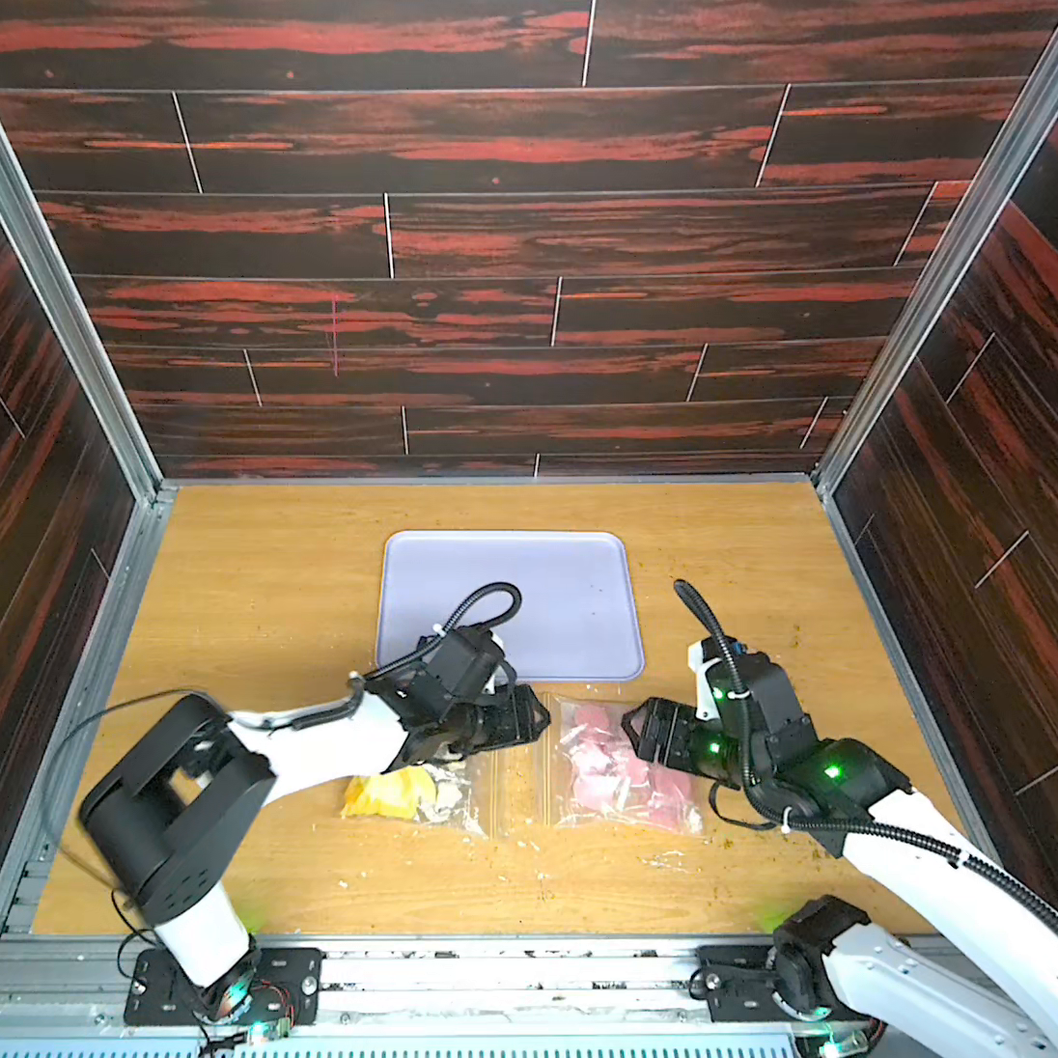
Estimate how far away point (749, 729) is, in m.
0.617
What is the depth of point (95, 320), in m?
1.010
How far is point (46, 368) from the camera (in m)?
0.968
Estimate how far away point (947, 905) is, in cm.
48.5
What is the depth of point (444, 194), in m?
0.865
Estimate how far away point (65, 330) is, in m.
0.992
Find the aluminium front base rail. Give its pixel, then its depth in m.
(398, 1000), 0.756 m
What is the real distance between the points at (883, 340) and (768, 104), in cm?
42.8
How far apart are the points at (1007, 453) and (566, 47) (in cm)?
68.9
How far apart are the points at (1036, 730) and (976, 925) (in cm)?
46.6
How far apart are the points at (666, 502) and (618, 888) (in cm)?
63.0
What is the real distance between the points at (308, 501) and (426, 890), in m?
0.652
